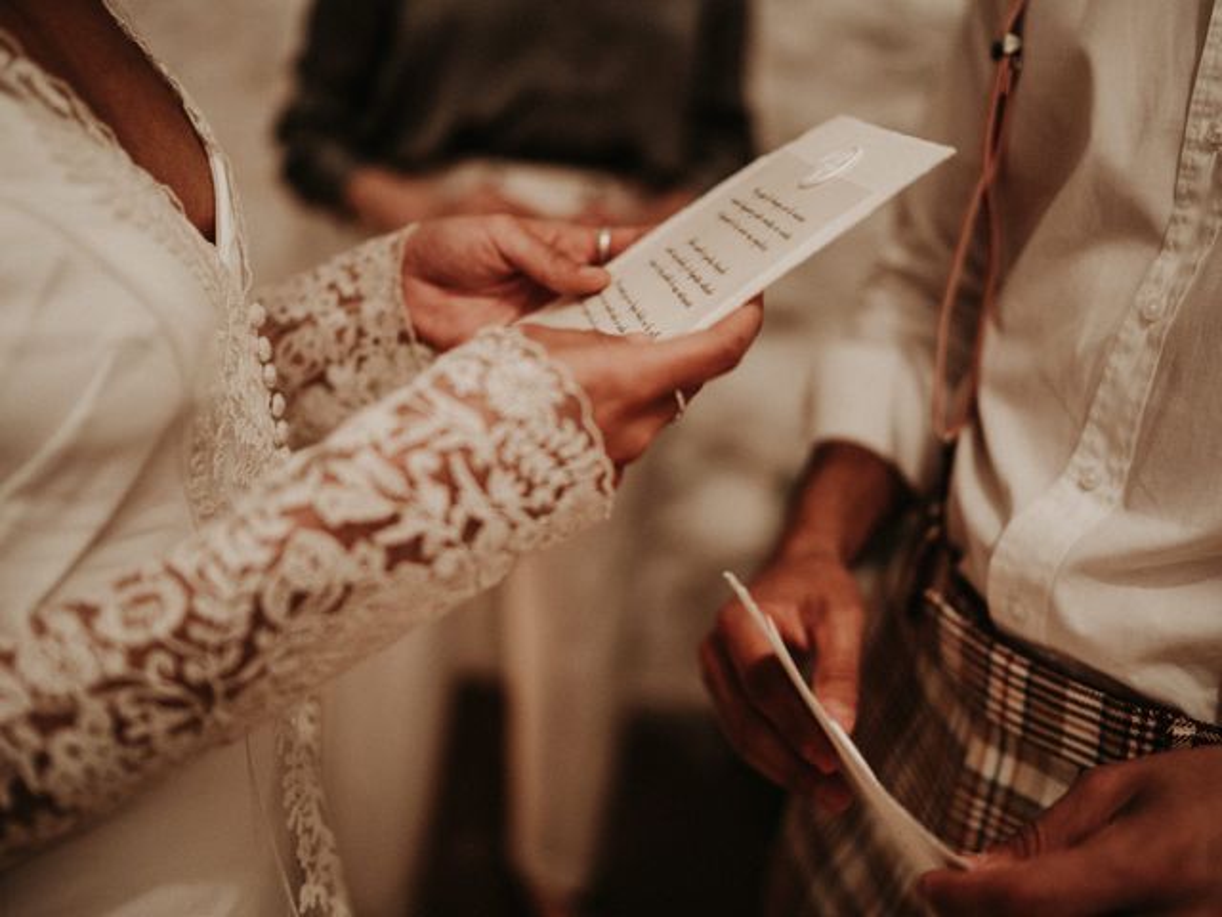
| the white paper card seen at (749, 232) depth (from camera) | 51.1 cm |
